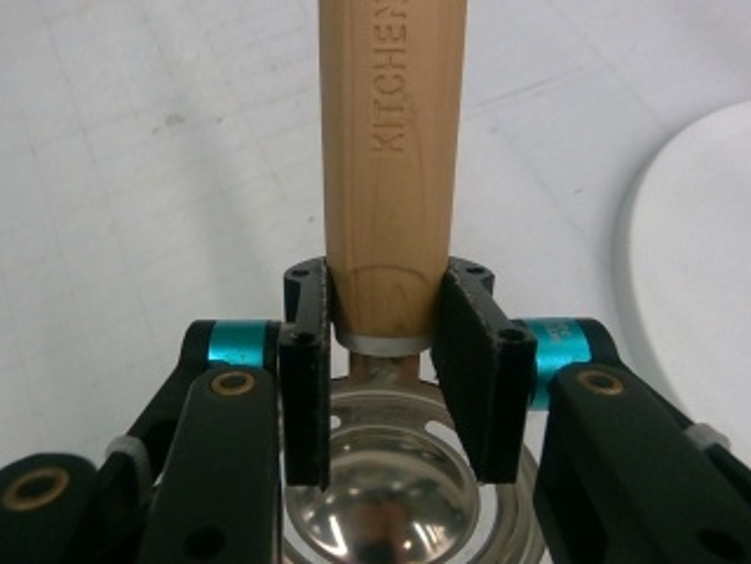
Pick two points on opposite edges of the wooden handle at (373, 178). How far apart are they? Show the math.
True size ≈ 2.3 cm
Edges: (325, 178), (451, 178)
Apparent size = 451 - 325 = 126 px
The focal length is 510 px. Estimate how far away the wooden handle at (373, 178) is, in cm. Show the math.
Depth = focal length * true size / apparent size = 510 * 2.3 / 126 = 9.3 cm
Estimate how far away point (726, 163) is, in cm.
21.3
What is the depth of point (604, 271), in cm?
20.5
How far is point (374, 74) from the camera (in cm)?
8.8
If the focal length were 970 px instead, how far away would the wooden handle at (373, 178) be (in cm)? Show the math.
Depth = focal length * true size / apparent size = 970 * 2.3 / 126 = 17.7 cm
